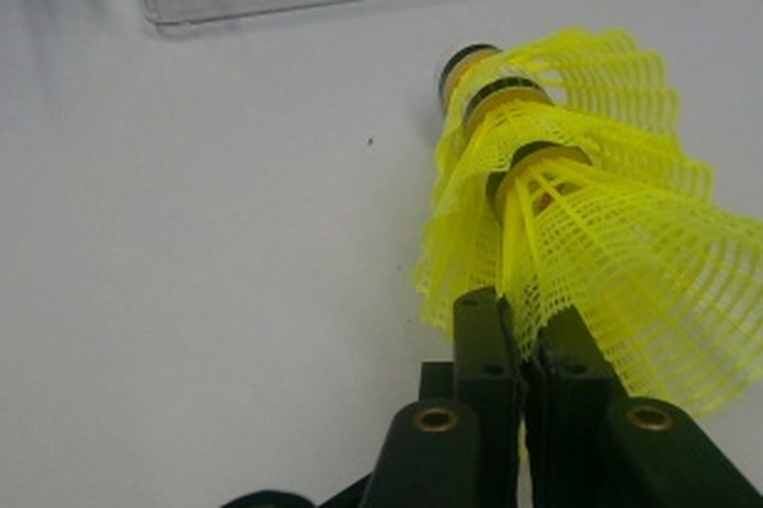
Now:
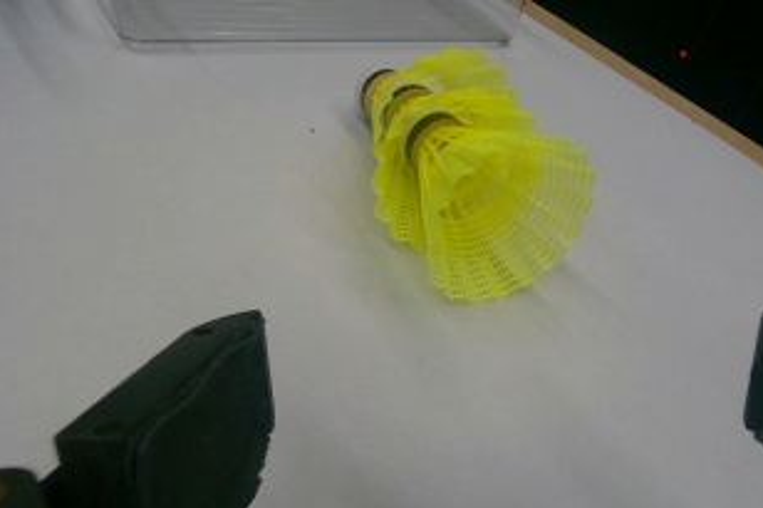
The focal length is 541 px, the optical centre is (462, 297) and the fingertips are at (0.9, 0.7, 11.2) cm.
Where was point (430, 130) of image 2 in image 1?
[526, 164]
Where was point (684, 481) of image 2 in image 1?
out of view
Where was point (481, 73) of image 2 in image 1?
[624, 62]
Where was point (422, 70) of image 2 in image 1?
[533, 52]
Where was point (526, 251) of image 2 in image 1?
[675, 369]
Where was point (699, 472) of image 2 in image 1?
out of view
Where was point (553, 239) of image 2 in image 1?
[729, 361]
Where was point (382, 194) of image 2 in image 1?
[441, 269]
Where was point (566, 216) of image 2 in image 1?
[757, 328]
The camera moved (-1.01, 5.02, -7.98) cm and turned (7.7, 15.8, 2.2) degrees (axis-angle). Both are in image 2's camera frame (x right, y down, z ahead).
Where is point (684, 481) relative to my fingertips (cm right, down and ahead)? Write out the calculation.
Same point in image 1: out of view, so can't triangulate
Estimated depth ≈ 16.6 cm
Right of the camera = (x − centre x) × depth ÷ focal length = (684 − 462) × 16.6 ÷ 541 = 6.8 cm
Down from the camera = (y − centre y) × depth ÷ focal length = (481 − 297) × 16.6 ÷ 541 = 5.6 cm
Offset = (right, down, depth) − fingertips = (6.8, 5.6, 16.6) − (0.9, 0.7, 11.2) = (5.9, 4.9, 5.4) cm
Between the fingers? no
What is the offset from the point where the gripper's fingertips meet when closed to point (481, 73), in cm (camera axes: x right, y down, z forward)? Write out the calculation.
Same point in image 1: (624, 62)
Lens distortion: small
With the camera's turn undone = (624, 62) rotated by (-7.7, -15.8, -2.2) degrees = (459, 149)
Disparity in y = 149 − 73 = 76 px
Pixels from centre = 149 − 297 = -148 px
Depth = (focal length × move down − pixels from centre × move ahead) ÷ disparity = (541 × 5.02 − (-148) × (-7.98)) ÷ 76 = (2715.82 − 1181.04) ÷ 76 = 1534.78 ÷ 76 = 20.2 cm
Right of the camera = (x − centre x) × depth ÷ focal length = (481 − 462) × 20.2 ÷ 541 = 0.7 cm
Down from the camera = (y − centre y) × depth ÷ focal length = (73 − 297) × 20.2 ÷ 541 = -8.4 cm
Offset = (right, down, depth) − fingertips = (0.7, -8.4, 20.2) − (0.9, 0.7, 11.2) = (-0.2, -9.1, 9.0) cm
Between the fingers? no
